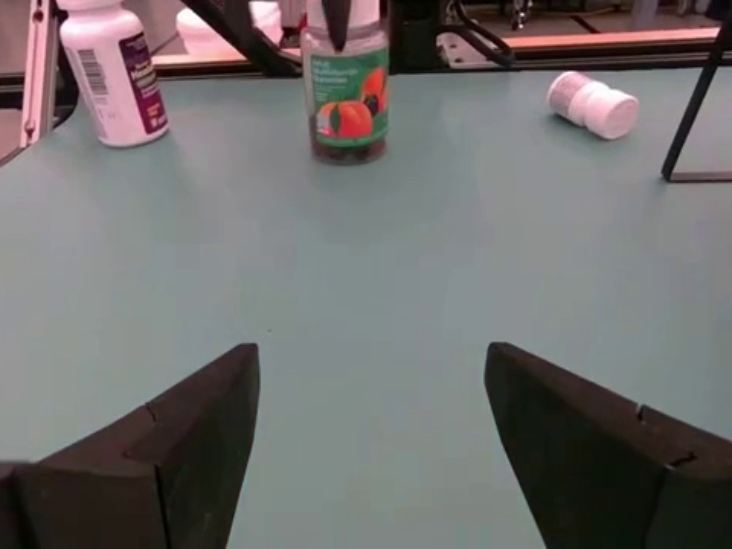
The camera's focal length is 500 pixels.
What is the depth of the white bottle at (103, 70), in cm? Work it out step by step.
Real size ≈ 6.2 cm
Endpoints: (76, 78), (149, 57)
Apparent size = sqrt((149 - 76)^2 + (78 - 57)^2) = 76 px
Distance = focal length * real size / apparent size = 500 * 6.2 / 76 = 40.8 cm
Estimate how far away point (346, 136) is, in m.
0.36
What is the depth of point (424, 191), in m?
0.34
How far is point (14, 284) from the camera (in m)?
0.29
